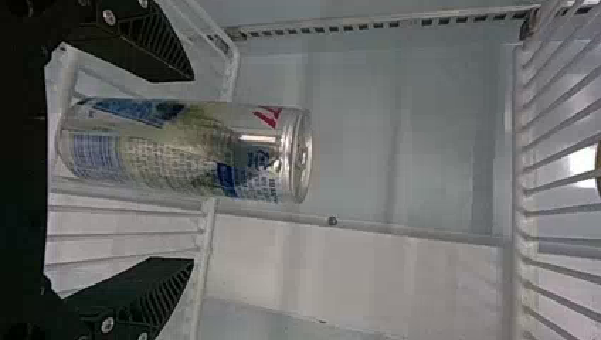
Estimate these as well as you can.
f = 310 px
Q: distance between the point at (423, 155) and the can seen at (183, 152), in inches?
8.8 inches.
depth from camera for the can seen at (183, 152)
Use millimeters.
151 millimeters.
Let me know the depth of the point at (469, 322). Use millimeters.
244 millimeters.
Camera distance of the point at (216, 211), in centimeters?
32.5 centimeters.
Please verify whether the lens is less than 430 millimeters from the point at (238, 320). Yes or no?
Yes.
